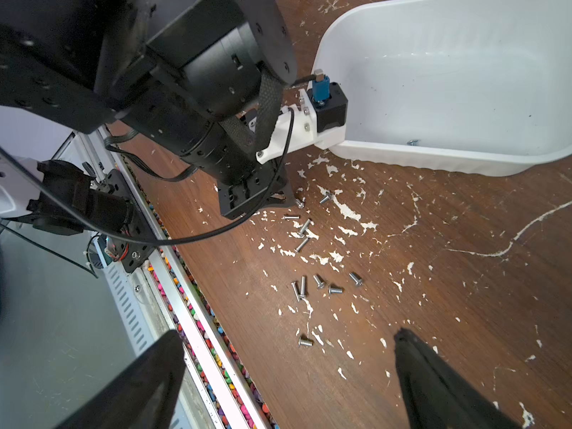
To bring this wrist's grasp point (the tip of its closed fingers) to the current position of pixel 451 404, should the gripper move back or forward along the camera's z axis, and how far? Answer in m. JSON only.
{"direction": "back", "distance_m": 0.031}

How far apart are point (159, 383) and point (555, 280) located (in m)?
0.313

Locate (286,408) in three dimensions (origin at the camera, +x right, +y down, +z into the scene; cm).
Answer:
(0.1, 20.5, 27.7)

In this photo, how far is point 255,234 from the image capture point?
1.102 ft

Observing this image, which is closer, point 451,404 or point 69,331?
point 451,404

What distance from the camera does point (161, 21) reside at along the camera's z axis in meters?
0.109

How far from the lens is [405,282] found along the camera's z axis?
0.258m

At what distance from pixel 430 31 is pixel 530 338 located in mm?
306

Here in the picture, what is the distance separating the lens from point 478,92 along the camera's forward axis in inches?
10.43

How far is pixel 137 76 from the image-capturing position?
0.120 m

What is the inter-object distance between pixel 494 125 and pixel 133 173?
55.3 centimetres

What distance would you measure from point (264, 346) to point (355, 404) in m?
0.115

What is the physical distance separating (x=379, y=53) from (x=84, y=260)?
0.577 meters

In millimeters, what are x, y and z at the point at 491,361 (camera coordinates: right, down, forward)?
(187, 124, 221)

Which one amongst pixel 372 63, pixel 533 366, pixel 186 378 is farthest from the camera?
pixel 186 378

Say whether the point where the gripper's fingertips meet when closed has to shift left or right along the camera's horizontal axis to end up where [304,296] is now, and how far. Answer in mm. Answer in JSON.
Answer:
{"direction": "right", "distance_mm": 21}

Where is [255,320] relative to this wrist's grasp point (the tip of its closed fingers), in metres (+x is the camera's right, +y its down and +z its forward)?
(-0.040, 0.078, 0.215)

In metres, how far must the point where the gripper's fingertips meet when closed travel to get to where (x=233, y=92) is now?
0.123

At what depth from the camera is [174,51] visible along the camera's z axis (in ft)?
0.382

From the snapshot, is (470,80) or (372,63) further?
(372,63)

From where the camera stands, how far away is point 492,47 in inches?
10.34

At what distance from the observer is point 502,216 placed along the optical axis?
238 mm

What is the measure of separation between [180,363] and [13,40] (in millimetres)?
139

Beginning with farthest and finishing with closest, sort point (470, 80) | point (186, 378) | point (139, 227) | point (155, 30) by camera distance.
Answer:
point (139, 227), point (186, 378), point (470, 80), point (155, 30)

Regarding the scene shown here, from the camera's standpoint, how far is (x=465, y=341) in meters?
0.231

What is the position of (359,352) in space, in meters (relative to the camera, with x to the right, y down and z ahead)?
(0.079, 0.138, 0.262)

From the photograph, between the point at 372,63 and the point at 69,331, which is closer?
the point at 372,63
